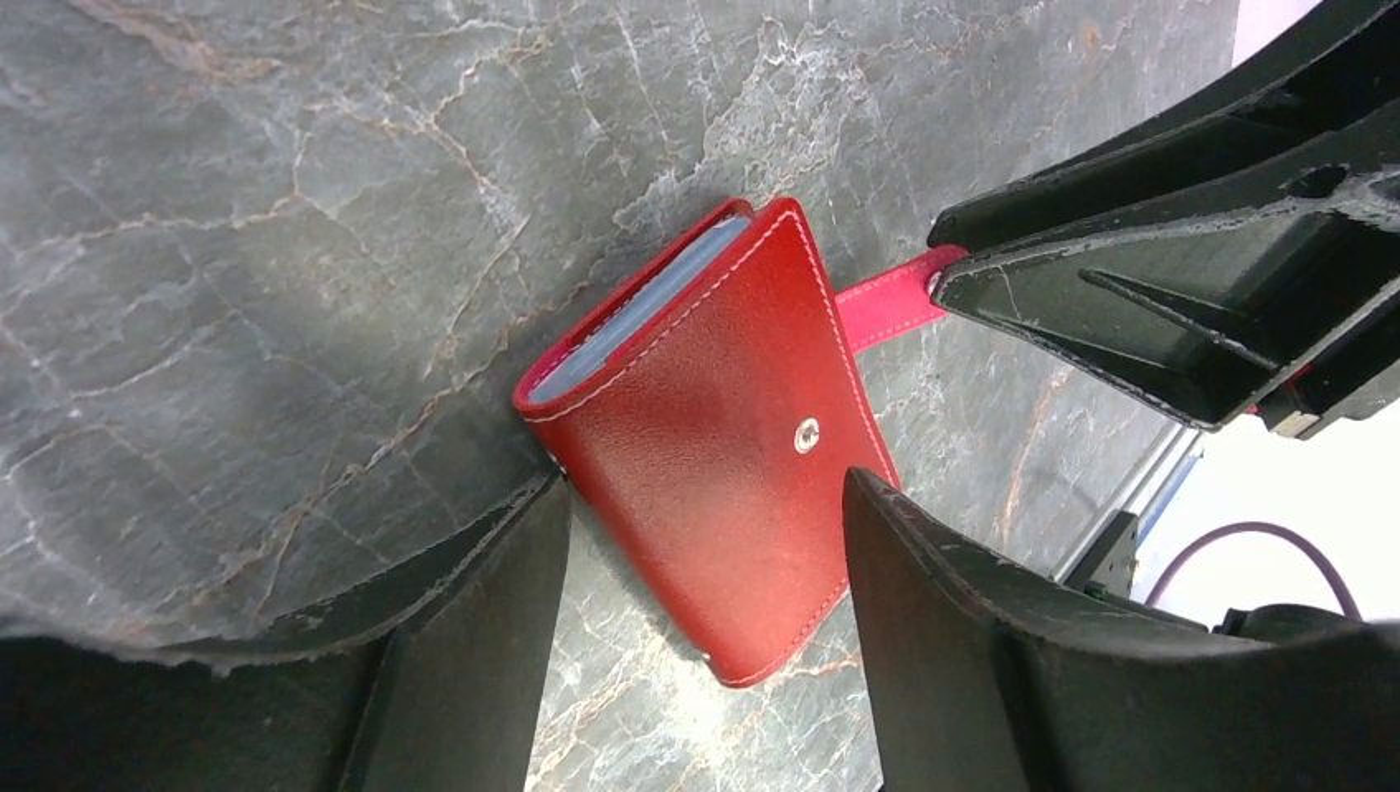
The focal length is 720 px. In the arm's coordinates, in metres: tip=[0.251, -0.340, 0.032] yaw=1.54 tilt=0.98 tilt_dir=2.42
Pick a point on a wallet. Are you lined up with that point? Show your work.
Wallet: pixel (692, 405)
Going straight down, the gripper lands at: (691, 484)
Offset right in the image ≈ -0.002 m
Offset up in the image ≈ 0.018 m
Image right, in the arm's axes = (cos(yaw), sin(yaw)) = (cos(1.54), sin(1.54)) = (0.031, 1.000)
Image up, in the arm's axes = (-sin(yaw), cos(yaw)) = (-1.000, 0.031)
Move = offset right · image right + offset up · image up = -0.002 · (0.031, 1.000) + 0.018 · (-1.000, 0.031) = (-0.018, -0.001) m
New position = tip + move = (0.251, -0.340) + (-0.018, -0.001) = (0.233, -0.341) m
Distance to move = √((-0.018)² + (-0.001)²) = 0.018 m
Lined up (within 0.02 m)? 0.018 < 0.02, so yes
